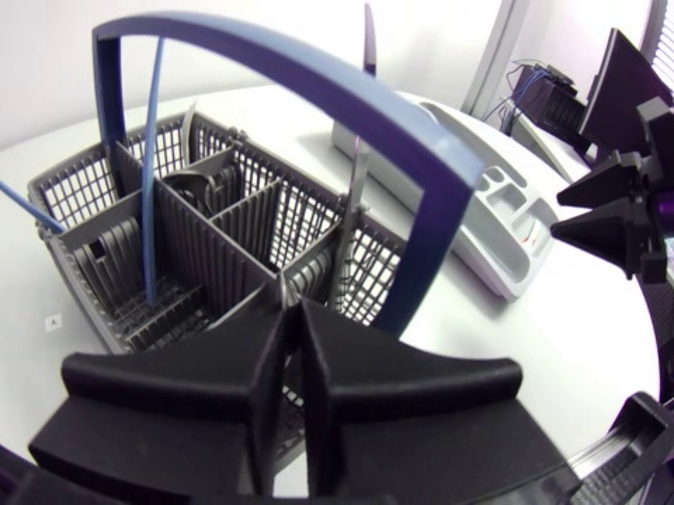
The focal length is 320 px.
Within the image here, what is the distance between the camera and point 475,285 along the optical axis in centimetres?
34.3

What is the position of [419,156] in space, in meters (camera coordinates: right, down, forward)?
(0.018, -0.020, 0.065)

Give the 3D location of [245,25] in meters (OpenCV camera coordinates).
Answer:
(-0.025, -0.067, 0.074)

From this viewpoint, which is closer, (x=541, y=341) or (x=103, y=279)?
(x=103, y=279)

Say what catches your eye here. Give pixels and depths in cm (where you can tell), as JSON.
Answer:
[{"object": "thin blue stick", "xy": [149, 197], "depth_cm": 16.2}, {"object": "grey drawer organizer", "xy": [475, 167], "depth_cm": 6.7}, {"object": "blue hoop handle", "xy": [280, 70]}, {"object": "grey mesh cutlery basket", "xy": [208, 239]}, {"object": "knife", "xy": [350, 211], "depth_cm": 17.6}]

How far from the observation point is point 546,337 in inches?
12.49

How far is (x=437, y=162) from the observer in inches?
2.50

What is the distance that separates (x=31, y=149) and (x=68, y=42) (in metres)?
0.180

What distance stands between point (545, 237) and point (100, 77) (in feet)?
1.892

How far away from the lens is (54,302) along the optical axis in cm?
19.4

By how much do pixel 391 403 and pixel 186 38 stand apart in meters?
0.110

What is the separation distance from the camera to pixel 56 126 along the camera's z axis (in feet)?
1.145

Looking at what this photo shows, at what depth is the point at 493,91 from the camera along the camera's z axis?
2.409ft

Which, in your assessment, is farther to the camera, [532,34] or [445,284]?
[532,34]

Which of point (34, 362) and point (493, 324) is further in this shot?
point (493, 324)

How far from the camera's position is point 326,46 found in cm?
62.1

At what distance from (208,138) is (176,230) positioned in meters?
0.083

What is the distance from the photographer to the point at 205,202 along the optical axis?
0.658 ft
